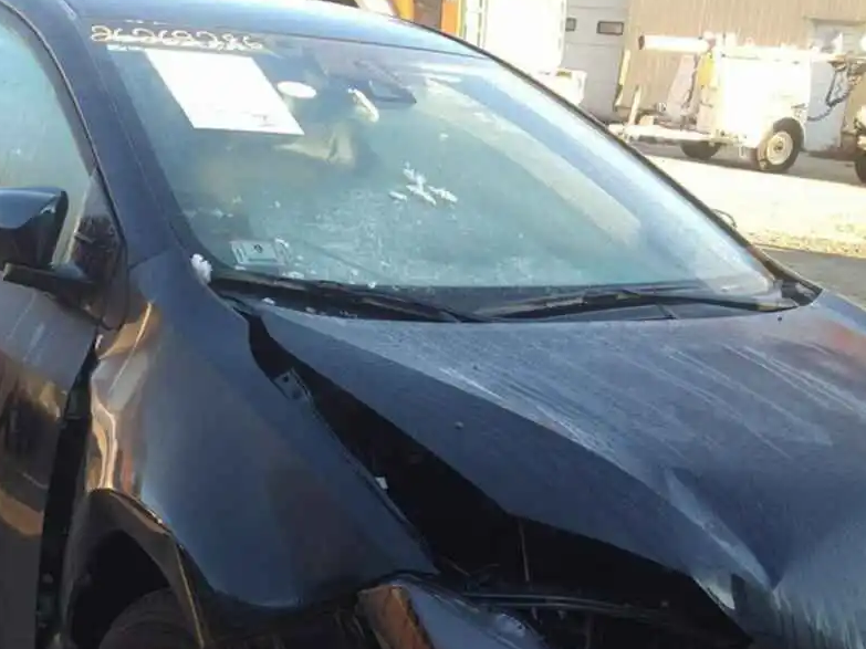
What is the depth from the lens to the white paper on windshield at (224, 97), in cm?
336.1
